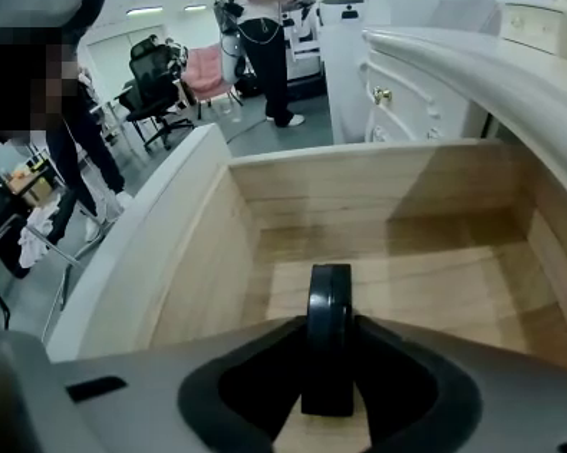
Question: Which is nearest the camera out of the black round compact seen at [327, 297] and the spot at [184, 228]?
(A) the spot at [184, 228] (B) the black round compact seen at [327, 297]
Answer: B

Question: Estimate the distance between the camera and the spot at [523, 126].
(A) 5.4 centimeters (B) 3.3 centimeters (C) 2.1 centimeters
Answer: A

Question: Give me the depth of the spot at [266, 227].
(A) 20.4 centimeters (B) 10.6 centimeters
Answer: A

